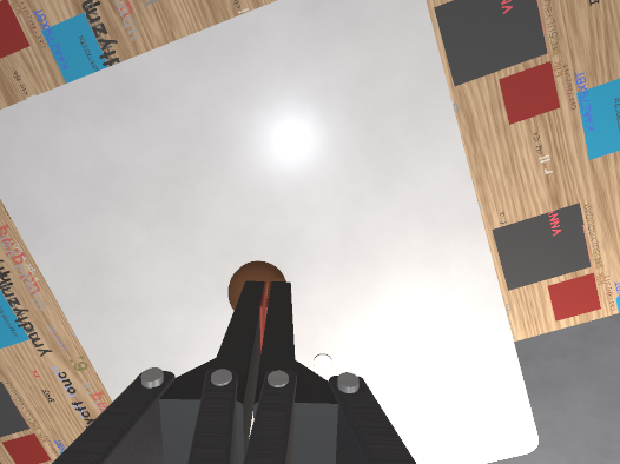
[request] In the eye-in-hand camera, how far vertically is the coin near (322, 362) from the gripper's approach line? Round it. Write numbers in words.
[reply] down twenty-two centimetres
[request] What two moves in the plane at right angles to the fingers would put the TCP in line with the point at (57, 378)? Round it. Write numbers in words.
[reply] left twenty-six centimetres, down twenty-five centimetres
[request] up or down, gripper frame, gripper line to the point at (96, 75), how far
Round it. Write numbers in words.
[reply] up eight centimetres
